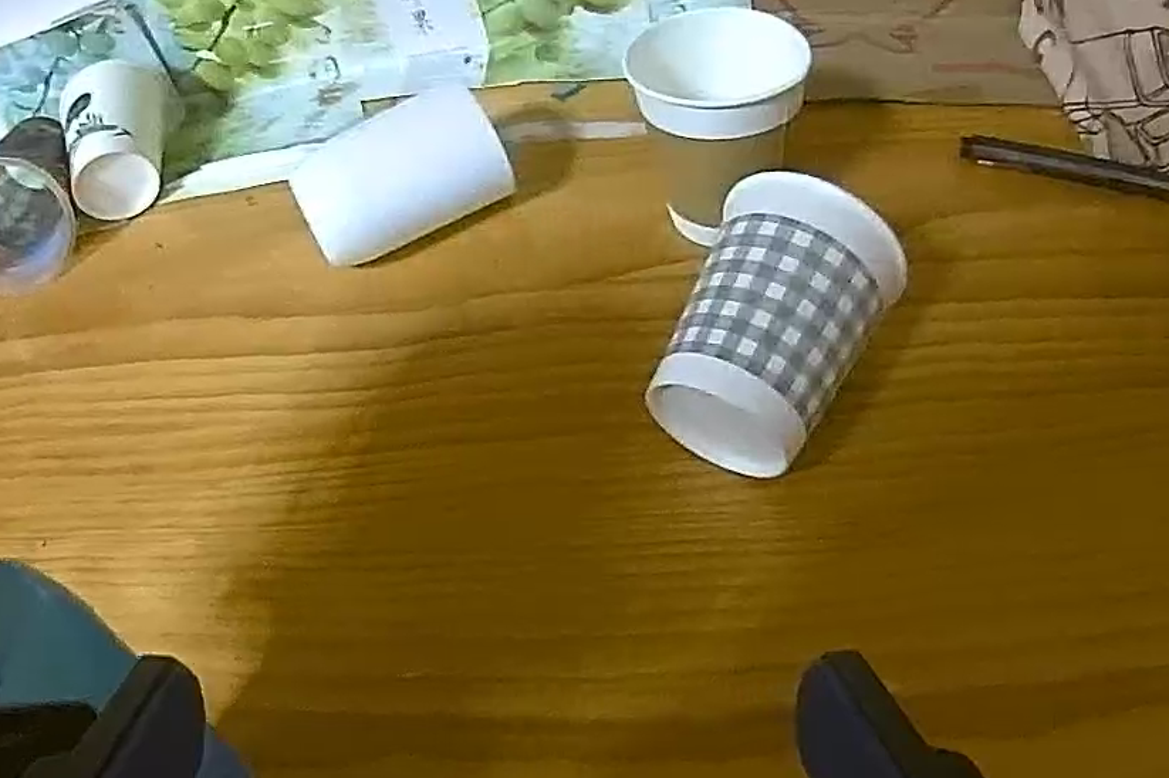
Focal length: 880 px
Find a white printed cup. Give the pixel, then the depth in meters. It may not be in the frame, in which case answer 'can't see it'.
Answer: (115, 137), 0.44 m
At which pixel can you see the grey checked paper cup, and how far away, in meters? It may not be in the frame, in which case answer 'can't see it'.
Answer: (783, 328), 0.26 m
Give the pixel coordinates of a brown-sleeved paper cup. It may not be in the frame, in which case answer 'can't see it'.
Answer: (712, 108)
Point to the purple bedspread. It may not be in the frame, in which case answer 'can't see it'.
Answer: can't see it
